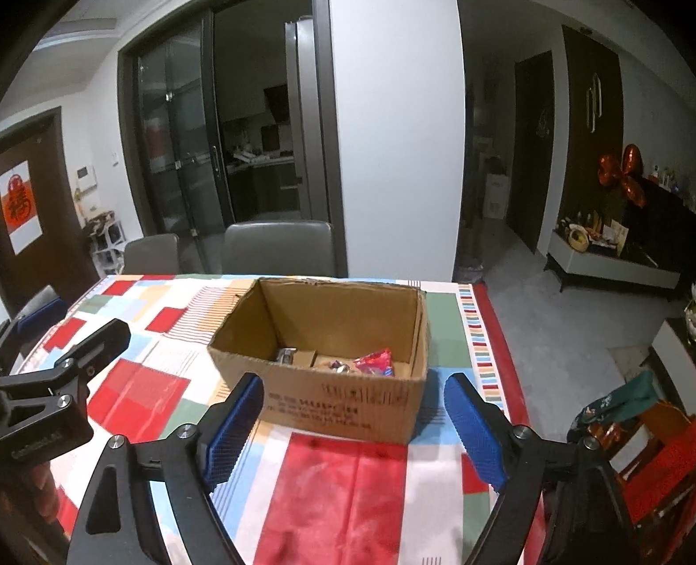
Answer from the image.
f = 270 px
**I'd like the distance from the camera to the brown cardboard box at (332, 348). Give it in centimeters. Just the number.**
42.7

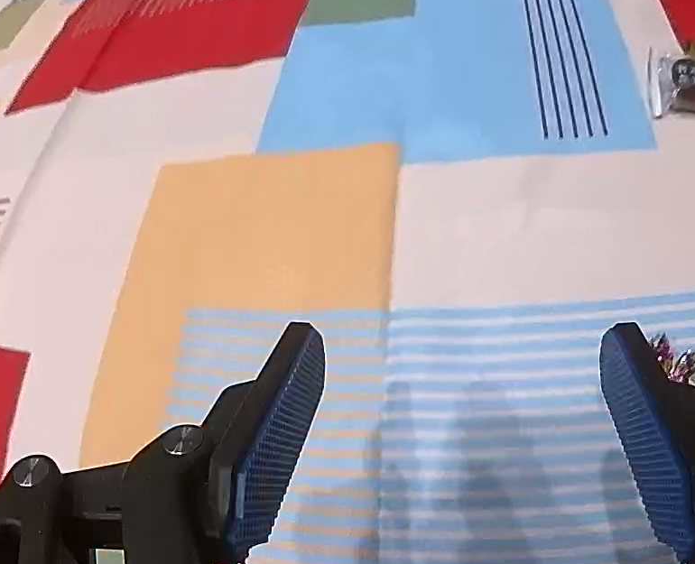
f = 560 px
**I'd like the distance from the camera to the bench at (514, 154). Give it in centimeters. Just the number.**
22.3

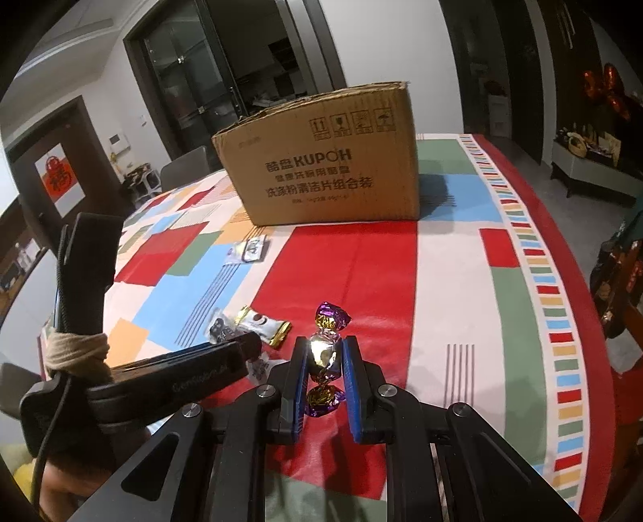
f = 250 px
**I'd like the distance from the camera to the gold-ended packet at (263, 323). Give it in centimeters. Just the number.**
21.0

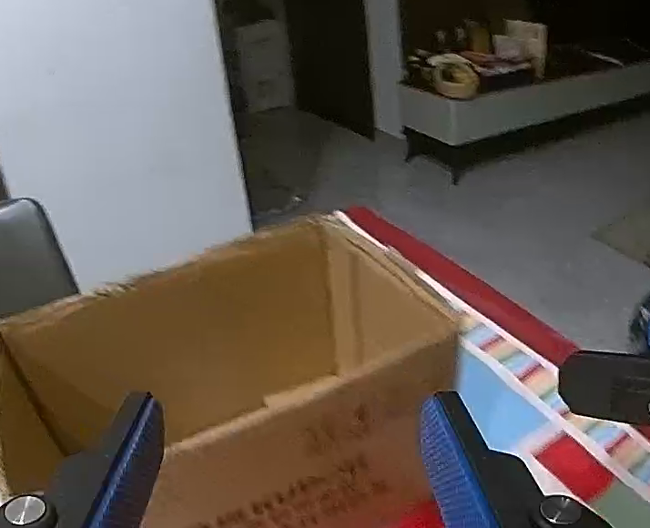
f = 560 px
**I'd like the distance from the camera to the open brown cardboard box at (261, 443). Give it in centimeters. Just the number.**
23.6

